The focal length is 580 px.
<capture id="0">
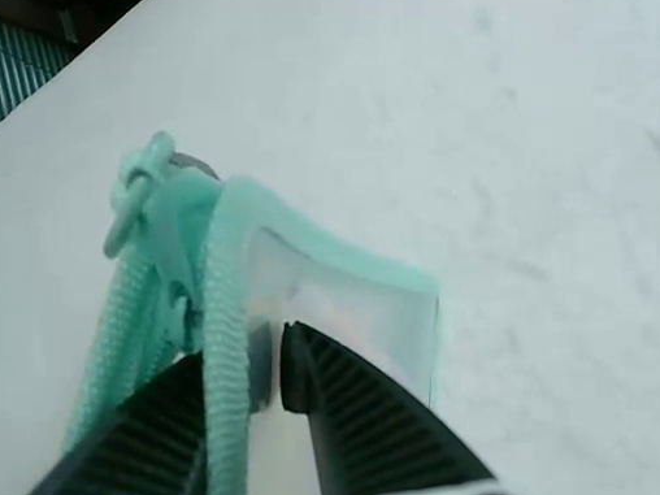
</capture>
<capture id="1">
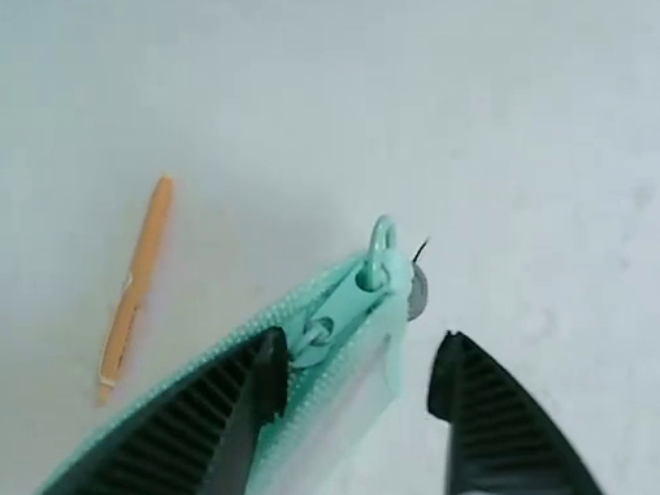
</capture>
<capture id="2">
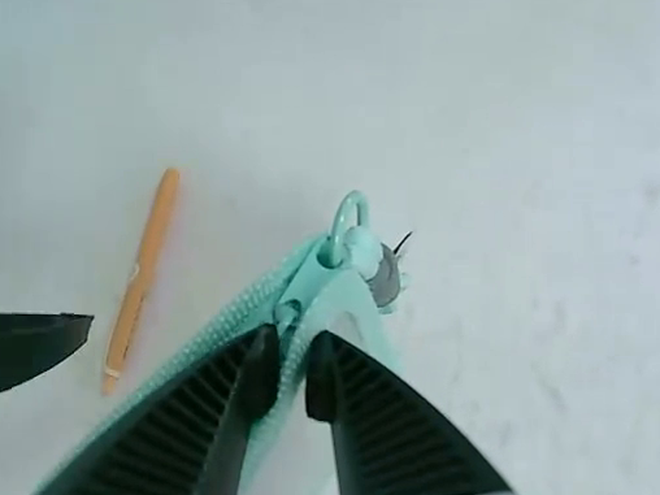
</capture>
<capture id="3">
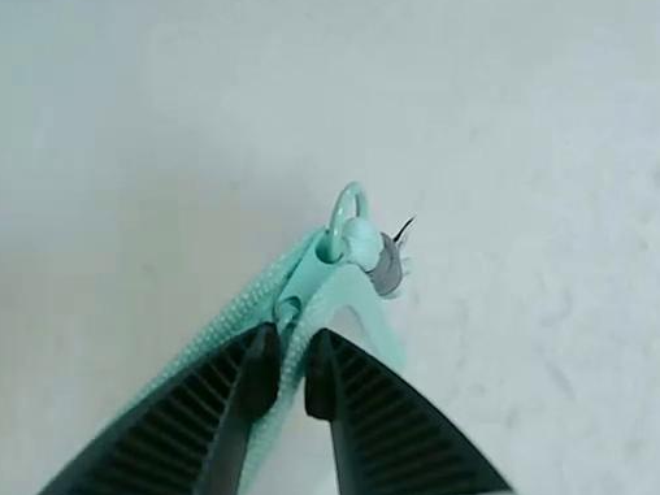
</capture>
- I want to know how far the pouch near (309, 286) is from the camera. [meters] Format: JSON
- {"result_m": 0.154}
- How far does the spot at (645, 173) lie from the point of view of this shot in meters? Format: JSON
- {"result_m": 0.310}
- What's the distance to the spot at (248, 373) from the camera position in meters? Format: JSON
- {"result_m": 0.121}
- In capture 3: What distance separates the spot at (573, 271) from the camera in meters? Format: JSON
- {"result_m": 0.305}
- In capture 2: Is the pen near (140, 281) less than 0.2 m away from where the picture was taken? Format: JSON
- {"result": false}
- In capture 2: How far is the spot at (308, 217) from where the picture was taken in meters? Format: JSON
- {"result_m": 0.333}
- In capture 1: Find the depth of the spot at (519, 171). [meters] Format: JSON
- {"result_m": 0.330}
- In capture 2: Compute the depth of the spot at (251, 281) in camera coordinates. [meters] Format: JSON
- {"result_m": 0.329}
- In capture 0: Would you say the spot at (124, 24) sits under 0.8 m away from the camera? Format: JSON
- {"result": true}
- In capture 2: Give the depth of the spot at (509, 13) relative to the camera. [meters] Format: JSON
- {"result_m": 0.343}
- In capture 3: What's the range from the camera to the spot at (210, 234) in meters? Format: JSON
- {"result_m": 0.336}
